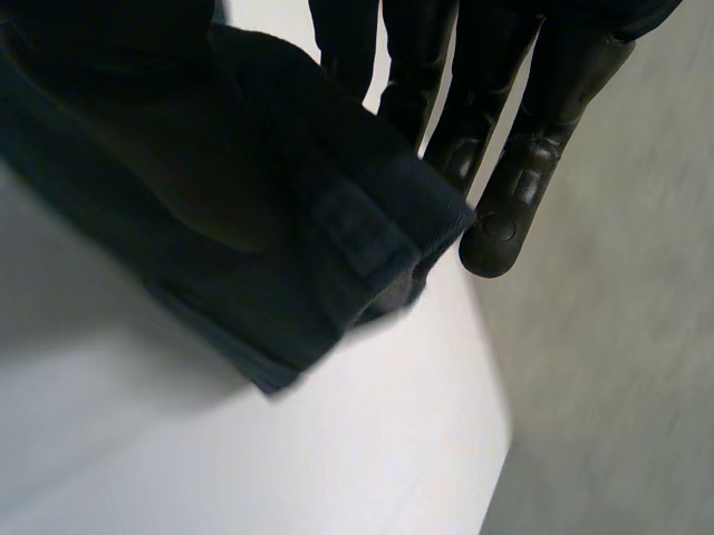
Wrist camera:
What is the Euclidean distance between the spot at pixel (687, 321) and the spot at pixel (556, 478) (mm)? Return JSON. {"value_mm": 311}
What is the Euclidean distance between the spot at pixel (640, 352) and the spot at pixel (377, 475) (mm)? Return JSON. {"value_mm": 391}
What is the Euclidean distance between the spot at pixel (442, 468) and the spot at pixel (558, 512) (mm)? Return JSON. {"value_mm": 286}
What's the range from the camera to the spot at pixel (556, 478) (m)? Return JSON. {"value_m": 0.677}
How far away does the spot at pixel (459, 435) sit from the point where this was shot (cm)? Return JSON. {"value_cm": 58.1}
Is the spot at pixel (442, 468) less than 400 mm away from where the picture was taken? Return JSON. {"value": false}
